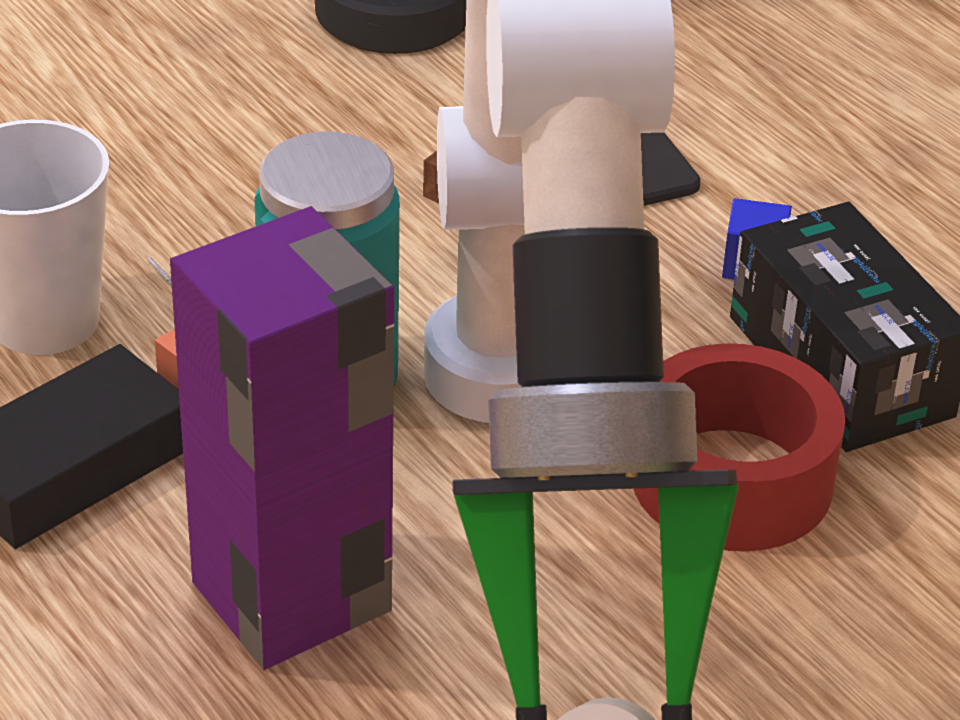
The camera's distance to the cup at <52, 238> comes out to 122.8 cm.
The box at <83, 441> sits 118.8 cm from the camera.
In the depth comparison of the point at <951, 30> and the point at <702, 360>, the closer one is the point at <702, 360>.
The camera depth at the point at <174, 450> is 122.4 cm.
